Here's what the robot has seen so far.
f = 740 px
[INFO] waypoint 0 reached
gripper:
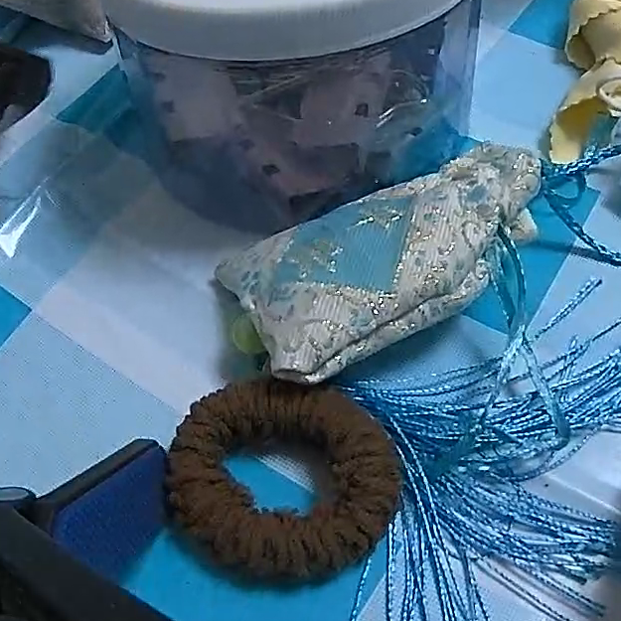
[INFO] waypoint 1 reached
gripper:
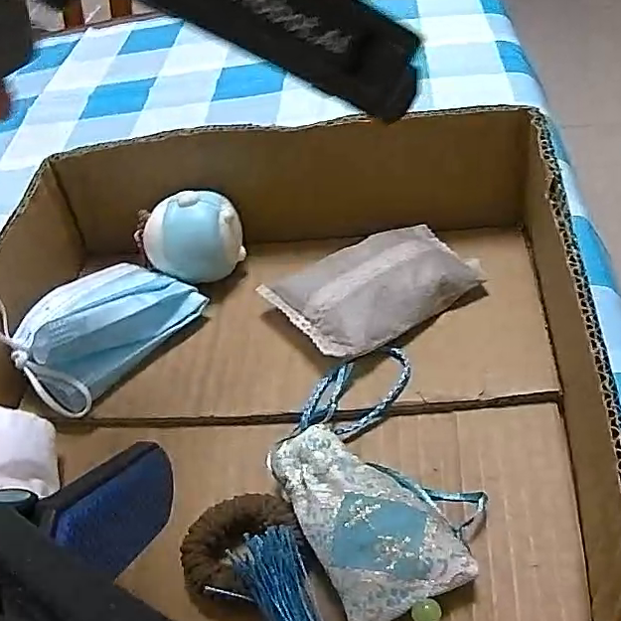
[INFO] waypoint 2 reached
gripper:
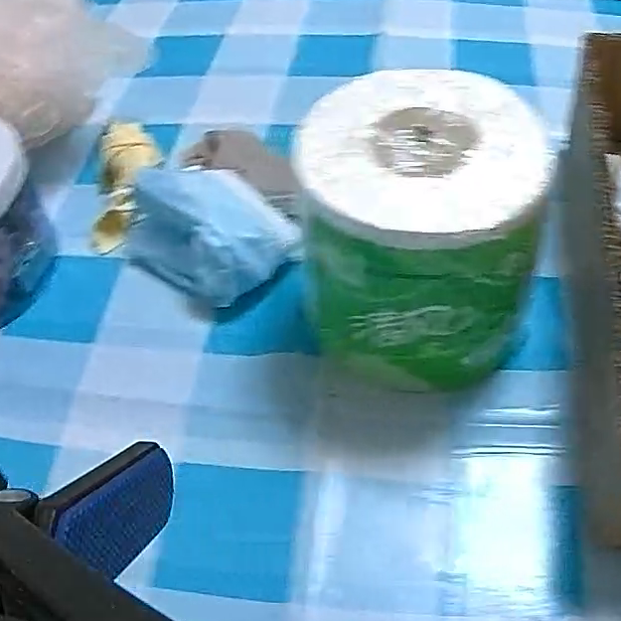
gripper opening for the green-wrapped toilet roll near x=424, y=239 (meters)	0.087
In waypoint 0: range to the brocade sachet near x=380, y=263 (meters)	0.153
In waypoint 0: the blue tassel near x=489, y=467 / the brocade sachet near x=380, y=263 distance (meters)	0.049
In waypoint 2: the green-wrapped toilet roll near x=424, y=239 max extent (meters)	0.129
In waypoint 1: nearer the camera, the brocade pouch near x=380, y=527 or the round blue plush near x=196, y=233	brocade pouch
